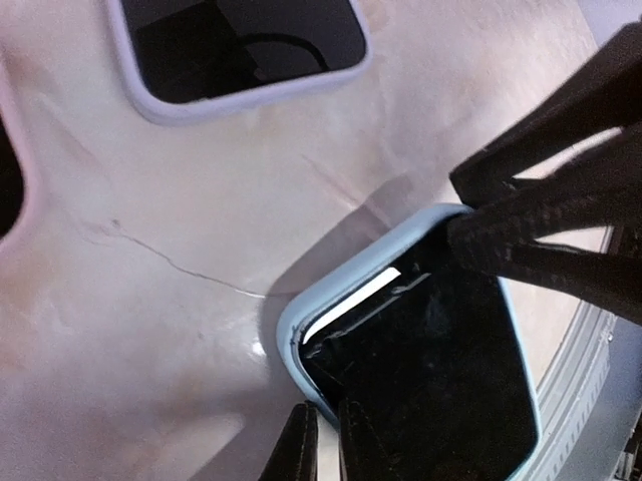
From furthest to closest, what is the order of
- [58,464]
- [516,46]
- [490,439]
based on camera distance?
[516,46]
[490,439]
[58,464]

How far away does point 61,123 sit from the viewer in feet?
0.228

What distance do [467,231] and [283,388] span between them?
69 millimetres

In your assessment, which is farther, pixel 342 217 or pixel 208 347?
pixel 342 217

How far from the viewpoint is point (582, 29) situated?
0.857ft

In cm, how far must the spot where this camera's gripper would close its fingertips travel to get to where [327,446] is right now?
2.1

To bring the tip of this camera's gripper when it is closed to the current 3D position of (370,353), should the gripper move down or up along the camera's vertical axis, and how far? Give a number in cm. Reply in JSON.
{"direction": "up", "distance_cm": 1.8}

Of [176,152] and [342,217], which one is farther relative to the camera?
[342,217]

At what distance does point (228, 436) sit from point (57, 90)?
0.107m

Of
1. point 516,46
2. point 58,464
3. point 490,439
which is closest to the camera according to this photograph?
point 58,464

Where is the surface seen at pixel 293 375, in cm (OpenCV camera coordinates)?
(-0.8, 3.7, 9.3)

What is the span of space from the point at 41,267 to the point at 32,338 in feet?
0.061

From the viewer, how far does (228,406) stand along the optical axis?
9.1 cm

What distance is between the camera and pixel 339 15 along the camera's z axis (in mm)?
97

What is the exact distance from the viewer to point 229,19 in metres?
0.081

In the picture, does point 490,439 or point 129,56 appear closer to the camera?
point 129,56

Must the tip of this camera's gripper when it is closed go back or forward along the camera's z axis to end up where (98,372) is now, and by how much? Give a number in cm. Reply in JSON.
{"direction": "back", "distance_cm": 2.0}

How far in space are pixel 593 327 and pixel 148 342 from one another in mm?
302

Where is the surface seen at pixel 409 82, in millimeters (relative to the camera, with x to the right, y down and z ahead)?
(34, -61, 124)

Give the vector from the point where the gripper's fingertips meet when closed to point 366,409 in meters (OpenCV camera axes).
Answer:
(0.012, 0.000, 0.003)

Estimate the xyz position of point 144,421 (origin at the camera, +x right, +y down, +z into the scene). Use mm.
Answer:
(-48, 49, 79)

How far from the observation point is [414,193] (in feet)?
0.406

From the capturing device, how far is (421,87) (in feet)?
0.418

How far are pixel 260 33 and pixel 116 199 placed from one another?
59 mm

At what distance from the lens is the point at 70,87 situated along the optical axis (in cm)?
7.0

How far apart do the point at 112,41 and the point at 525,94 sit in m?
0.202

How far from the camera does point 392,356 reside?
100 millimetres
